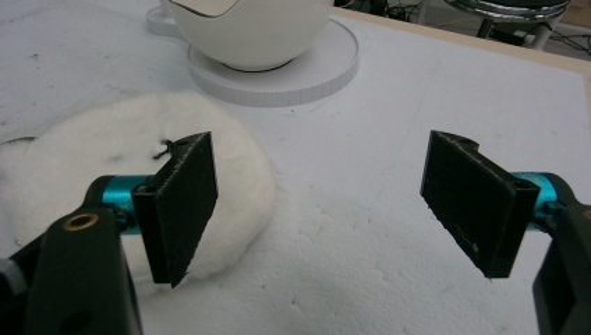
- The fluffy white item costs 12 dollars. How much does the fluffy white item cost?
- 12 dollars
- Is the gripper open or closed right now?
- The gripper is open, with a wide gap between its two fingers.
- Is it the case that the surface at (x=573, y=196) lies farther from the camera than the point at (x=103, y=150)?
- no
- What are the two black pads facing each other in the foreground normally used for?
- Gripping and holding objects
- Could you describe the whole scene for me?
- Two black gripper fingers with teal joints reach over a pale, speckled surface. A fluffy white rounded item lies on the left, and behind it a smooth white rounded vessel sits on a round white base. Some cables and metal parts are visible past the edge of the surface at the top right.
